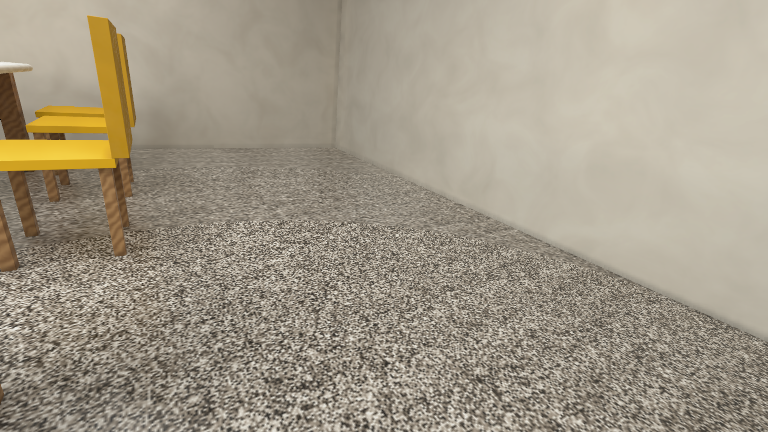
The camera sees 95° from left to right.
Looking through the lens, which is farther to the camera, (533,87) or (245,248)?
(533,87)

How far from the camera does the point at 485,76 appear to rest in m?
2.498

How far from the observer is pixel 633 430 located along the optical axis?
0.980 meters

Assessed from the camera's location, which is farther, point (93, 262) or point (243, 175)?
point (243, 175)

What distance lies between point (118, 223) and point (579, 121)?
7.812 feet

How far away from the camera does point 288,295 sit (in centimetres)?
142.9

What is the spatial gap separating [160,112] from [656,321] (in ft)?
14.071

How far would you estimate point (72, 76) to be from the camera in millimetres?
3139

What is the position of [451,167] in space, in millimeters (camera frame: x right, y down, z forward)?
(555, -399, 2888)

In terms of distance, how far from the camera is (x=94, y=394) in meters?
0.926

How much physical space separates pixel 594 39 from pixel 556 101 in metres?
0.350

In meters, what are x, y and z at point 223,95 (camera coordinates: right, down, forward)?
(-1.746, -1.311, 3.818)

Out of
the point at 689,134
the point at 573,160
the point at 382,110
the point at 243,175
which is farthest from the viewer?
the point at 382,110

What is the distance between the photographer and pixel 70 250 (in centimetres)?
159.6

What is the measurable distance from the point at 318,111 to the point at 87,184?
259.2cm

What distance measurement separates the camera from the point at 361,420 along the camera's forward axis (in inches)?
36.58

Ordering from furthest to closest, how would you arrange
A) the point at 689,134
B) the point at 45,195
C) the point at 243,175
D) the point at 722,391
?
the point at 243,175, the point at 45,195, the point at 689,134, the point at 722,391

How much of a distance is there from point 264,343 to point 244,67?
354.8cm

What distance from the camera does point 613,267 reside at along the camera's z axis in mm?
1913

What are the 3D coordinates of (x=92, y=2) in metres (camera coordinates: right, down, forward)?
(-2.531, -1.854, 3.048)

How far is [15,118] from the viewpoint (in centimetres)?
243.7

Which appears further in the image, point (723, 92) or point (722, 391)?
point (723, 92)

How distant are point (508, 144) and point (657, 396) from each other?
166.8 cm
